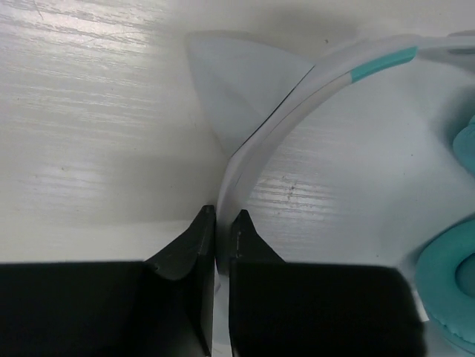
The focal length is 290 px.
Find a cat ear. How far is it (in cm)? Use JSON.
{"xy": [243, 77], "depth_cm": 12.5}
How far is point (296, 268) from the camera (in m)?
0.034
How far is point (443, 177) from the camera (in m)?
0.165
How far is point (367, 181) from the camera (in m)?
0.157
